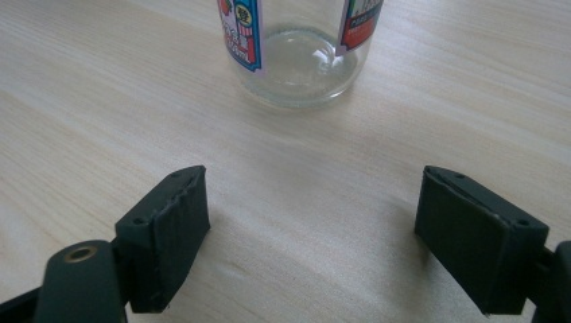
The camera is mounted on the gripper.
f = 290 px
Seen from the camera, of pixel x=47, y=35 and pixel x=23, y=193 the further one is pixel x=47, y=35.
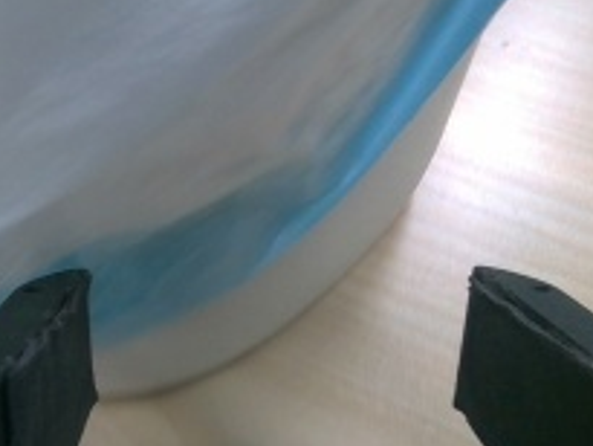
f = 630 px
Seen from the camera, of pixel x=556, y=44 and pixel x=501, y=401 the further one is pixel x=556, y=44.
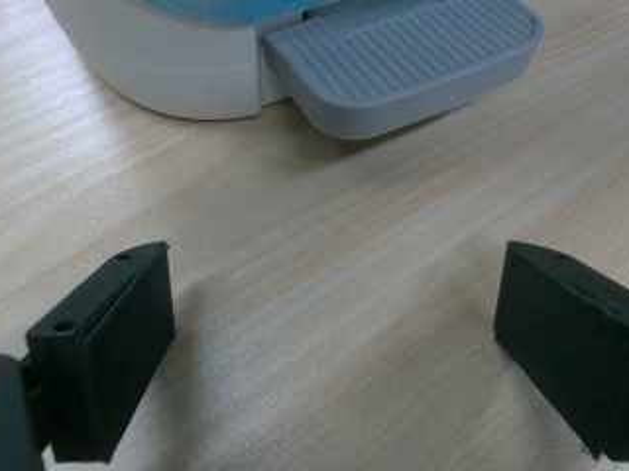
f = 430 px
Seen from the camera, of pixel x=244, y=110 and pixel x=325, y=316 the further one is pixel x=244, y=110.
